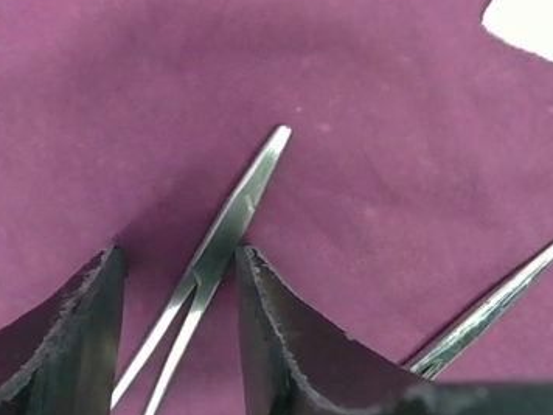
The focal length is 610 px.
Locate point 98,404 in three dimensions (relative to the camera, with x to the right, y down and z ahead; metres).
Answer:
(-0.030, 0.033, 0.103)

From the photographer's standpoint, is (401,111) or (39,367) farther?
(401,111)

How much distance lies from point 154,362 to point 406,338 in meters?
0.065

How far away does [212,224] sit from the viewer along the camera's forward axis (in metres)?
0.147

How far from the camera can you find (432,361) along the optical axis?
6.36 inches

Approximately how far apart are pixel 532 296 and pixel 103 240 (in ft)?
0.348

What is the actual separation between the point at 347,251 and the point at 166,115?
54 millimetres

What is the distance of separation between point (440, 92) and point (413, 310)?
0.178 ft

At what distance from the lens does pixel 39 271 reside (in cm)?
15.0

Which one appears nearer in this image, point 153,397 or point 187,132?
point 187,132

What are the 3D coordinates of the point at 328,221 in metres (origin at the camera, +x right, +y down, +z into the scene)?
(0.012, 0.003, 0.148)

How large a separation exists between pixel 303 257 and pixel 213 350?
0.035 m

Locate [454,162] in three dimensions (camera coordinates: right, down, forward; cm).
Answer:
(4.1, -1.1, 14.5)

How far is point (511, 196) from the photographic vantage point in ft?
0.485

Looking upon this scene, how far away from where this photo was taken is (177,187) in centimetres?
14.4

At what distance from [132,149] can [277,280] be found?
48 mm

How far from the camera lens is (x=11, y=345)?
0.278ft

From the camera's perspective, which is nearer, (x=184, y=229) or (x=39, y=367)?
(x=39, y=367)

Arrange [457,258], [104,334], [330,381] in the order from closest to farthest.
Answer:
[330,381], [104,334], [457,258]

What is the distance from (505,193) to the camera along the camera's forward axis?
0.484ft

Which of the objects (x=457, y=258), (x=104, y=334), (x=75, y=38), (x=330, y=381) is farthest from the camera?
(x=457, y=258)

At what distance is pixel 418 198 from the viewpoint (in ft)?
0.483

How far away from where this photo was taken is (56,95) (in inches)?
5.32
